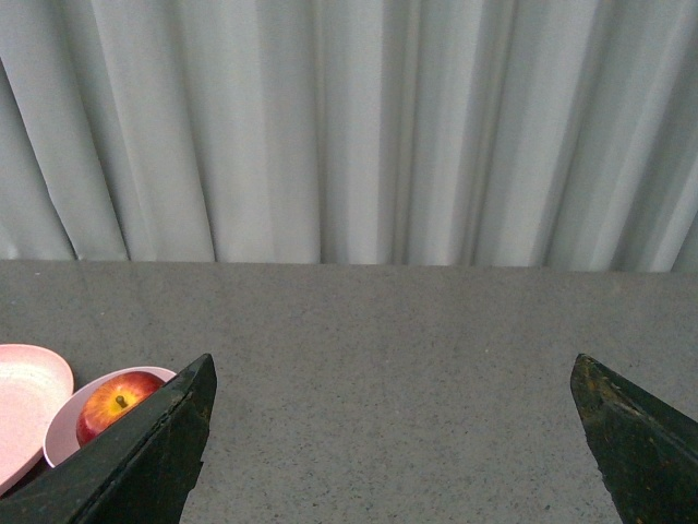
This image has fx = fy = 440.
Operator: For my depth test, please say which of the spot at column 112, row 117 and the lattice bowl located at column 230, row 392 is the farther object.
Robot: Can't see any lattice bowl
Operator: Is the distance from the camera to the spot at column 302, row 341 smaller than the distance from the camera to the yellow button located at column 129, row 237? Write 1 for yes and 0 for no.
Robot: Yellow button not found
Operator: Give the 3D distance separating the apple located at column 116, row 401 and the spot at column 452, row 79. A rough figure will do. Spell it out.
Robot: Fifty-six centimetres
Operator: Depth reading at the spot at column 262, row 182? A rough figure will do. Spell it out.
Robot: Sixty-six centimetres
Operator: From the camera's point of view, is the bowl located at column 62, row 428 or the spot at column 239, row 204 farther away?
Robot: The spot at column 239, row 204
